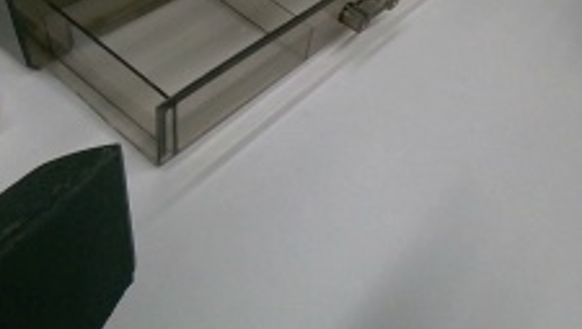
At what distance from the camera does the point at (366, 249) appear?
19.0 cm
need distance the point at (109, 133) to the point at (381, 268)
10.6 cm
depth check: the point at (384, 112) vs the point at (156, 327), which is farther
the point at (384, 112)
What's the distance to the point at (109, 133) from the camera position?
20.6 cm
Tell me the distance from the viewpoint to the point at (342, 244).
19.1 cm
What is the distance between the camera and the point at (381, 268)?
18.7 cm
Depth of the point at (528, 278) from the viewer?
19.1 cm
What's the as-the-crow-flies distance from the point at (156, 327) to the point at (384, 112)?
11.9 cm
